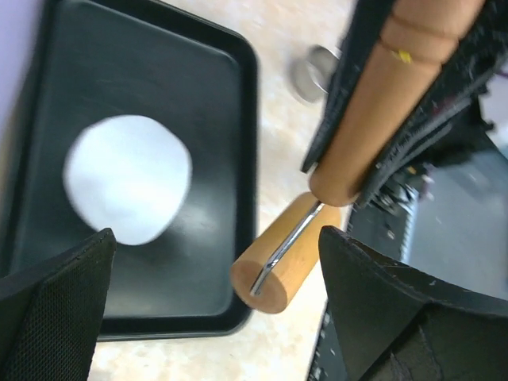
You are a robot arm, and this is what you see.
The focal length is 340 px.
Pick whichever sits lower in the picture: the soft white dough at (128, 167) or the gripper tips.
The gripper tips.
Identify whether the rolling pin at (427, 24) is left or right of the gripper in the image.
Right.
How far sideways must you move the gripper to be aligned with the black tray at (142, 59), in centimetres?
Left: 8.4 cm.
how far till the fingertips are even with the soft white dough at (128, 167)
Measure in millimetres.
~149 mm.
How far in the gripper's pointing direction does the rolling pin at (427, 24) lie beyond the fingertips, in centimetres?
~5.7 cm.
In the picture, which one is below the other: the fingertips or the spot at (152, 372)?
The spot at (152, 372).
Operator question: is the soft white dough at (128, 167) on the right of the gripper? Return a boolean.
False
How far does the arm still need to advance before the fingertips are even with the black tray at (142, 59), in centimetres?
~26.8 cm.
